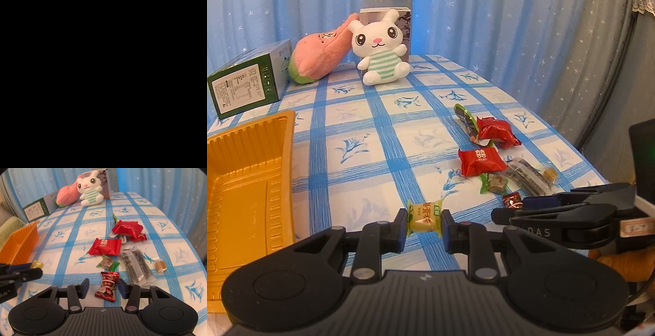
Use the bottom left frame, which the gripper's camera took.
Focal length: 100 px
The image puts the small amber sweet at [160, 266] at a depth of 0.17 m.
The depth of the dark red twist-wrapped candy at [108, 286] is 0.16 m.
The depth of pixel [141, 191] is 0.55 m.
In this image, the depth of pixel [163, 234] is roughly 0.24 m.
